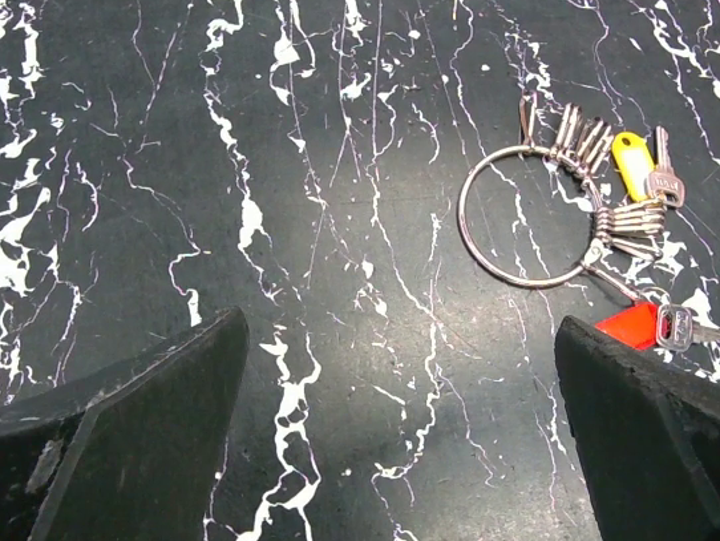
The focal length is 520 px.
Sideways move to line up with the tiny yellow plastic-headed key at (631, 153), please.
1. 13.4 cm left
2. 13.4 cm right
2
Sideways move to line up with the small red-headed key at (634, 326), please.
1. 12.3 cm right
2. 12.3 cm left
1
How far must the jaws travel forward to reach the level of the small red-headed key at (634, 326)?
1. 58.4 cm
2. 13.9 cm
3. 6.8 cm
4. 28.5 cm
3
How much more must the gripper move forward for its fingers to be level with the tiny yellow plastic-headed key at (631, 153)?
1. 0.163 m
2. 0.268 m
1
